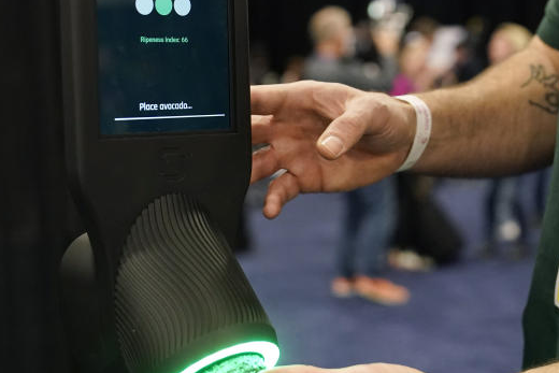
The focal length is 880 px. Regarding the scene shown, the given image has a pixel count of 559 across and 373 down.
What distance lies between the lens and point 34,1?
5.49ft

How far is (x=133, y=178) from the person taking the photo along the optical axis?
2.19 feet

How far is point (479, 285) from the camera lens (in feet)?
16.9

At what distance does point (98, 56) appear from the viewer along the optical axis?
64 centimetres

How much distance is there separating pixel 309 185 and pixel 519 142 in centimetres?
34

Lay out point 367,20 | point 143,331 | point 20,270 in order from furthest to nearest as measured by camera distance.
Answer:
1. point 367,20
2. point 20,270
3. point 143,331

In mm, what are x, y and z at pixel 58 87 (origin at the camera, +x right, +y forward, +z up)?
(-431, 1696, 193)

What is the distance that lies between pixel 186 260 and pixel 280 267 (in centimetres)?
507

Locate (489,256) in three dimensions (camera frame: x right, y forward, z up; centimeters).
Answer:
(136, 587, -45)

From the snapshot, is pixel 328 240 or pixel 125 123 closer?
pixel 125 123

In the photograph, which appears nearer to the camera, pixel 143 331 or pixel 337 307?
pixel 143 331

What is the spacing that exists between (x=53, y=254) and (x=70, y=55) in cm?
115

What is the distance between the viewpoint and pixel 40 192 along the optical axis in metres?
1.71

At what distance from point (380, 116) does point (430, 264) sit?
4.62 metres

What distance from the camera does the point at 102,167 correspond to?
0.65 m

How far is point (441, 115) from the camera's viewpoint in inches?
44.8

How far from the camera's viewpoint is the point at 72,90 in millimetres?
633

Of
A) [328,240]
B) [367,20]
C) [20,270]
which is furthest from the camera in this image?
[367,20]

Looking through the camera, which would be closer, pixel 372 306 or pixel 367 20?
pixel 372 306

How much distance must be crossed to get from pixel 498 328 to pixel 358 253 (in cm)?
91

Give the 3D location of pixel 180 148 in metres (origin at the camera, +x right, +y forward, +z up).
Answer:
(-0.08, 0.69, 0.03)

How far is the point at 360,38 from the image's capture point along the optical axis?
21.1 feet

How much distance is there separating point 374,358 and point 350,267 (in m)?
1.15
